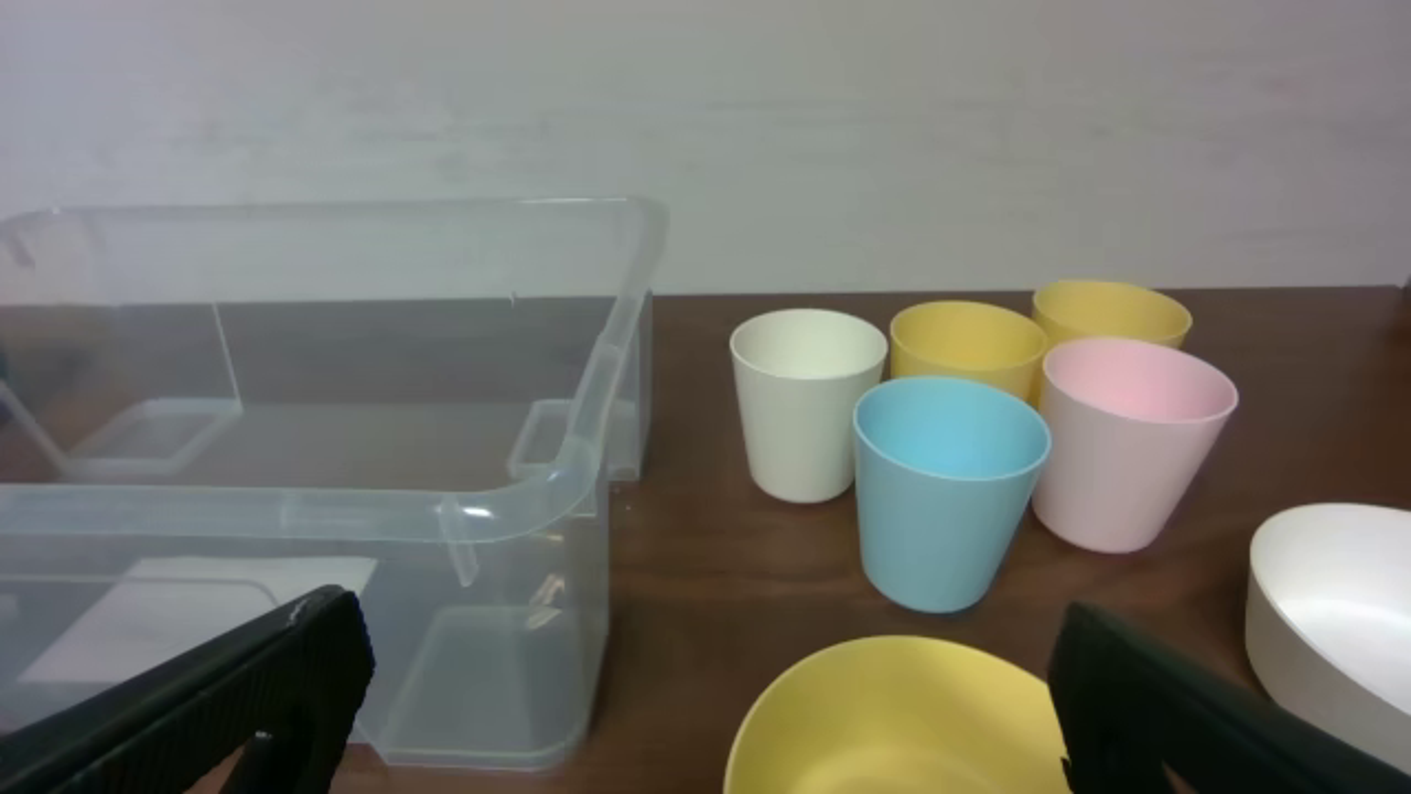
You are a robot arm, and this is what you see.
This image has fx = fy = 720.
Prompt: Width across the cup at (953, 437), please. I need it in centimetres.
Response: About 6.4 cm.

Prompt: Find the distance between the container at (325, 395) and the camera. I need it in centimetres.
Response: Around 46.3 cm.

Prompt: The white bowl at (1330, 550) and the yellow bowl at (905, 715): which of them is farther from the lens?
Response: The farther one is the white bowl.

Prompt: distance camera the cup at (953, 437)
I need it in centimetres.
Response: Roughly 32.0 cm.

